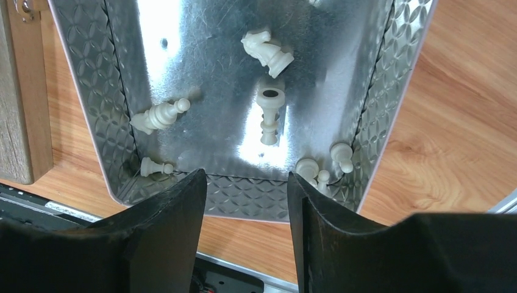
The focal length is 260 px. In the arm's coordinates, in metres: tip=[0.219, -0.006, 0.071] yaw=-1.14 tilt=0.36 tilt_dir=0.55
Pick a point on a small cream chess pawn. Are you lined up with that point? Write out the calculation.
Small cream chess pawn: pixel (149, 167)
Spot straight below the gripper: (252, 131)
Error right in the image ≈ -0.081 m
Error up in the image ≈ -0.029 m
Image right, in the arm's axes = (cos(yaw), sin(yaw)) = (cos(-1.14), sin(-1.14)) = (0.418, -0.909)
Image up, in the arm's axes = (-sin(yaw), cos(yaw)) = (0.909, 0.418)
Move = error right × image right + error up × image up = -0.081 × (0.418, -0.909) + (-0.029) × (0.909, 0.418) = (-0.060, 0.062) m
Target = tip + move = (0.219, -0.006) + (-0.060, 0.062) = (0.159, 0.056) m
Distance to move = √((-0.060)² + 0.062²) = 0.086 m
Lined up (within 0.02 m)? 0.086 ≥ 0.02, so no
